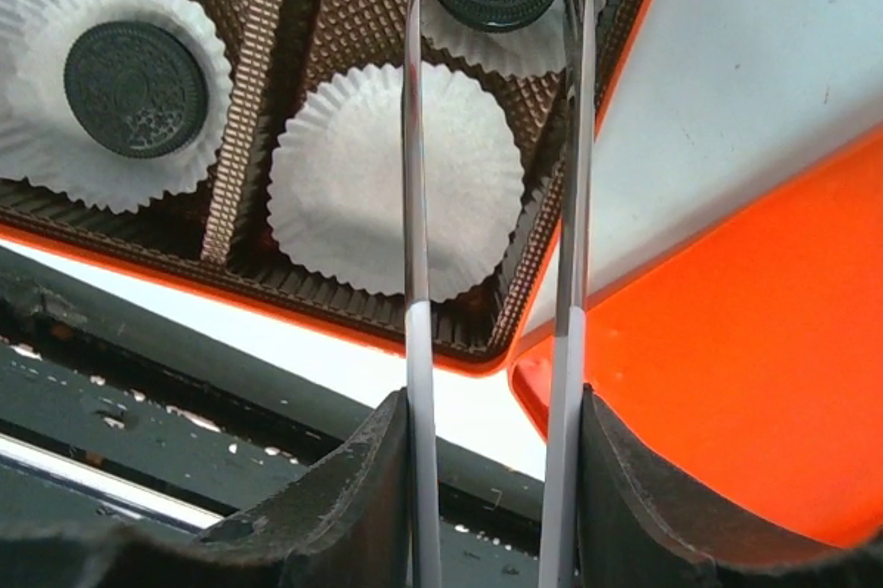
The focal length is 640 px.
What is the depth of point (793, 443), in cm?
31.3
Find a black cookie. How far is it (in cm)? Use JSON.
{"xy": [136, 84], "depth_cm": 21.9}
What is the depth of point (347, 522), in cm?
7.6
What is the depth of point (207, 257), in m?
0.214
